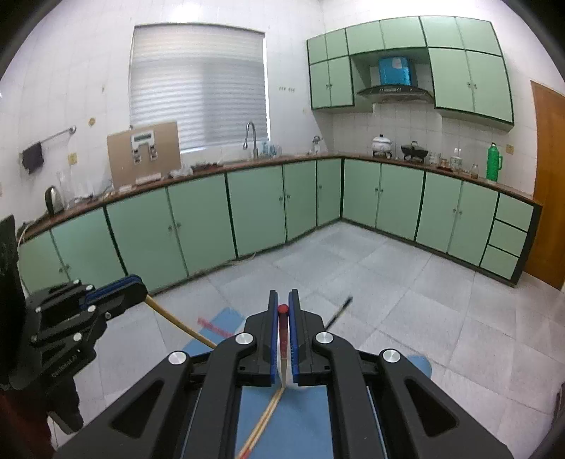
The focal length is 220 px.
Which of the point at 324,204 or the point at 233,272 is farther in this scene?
the point at 324,204

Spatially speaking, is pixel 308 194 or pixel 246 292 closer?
pixel 246 292

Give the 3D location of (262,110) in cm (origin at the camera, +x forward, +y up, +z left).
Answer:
(203.8, 140.0, 21.3)

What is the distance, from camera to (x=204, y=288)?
148.0cm

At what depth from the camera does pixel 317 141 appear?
2.512 m

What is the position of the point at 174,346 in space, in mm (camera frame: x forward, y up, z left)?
(999, -596, 605)

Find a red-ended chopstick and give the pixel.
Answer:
[283,323]

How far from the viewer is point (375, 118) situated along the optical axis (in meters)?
2.222

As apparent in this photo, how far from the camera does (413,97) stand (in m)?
1.544

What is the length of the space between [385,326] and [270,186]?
1319 millimetres

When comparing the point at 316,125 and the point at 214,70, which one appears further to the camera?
the point at 316,125

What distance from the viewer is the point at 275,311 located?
99 millimetres

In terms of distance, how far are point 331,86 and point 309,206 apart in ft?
5.028

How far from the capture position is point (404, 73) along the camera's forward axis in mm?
1455

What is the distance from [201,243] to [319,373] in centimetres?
156.7

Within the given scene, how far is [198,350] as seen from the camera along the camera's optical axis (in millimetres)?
453

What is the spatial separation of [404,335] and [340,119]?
275.3 centimetres

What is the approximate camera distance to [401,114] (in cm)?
194.2
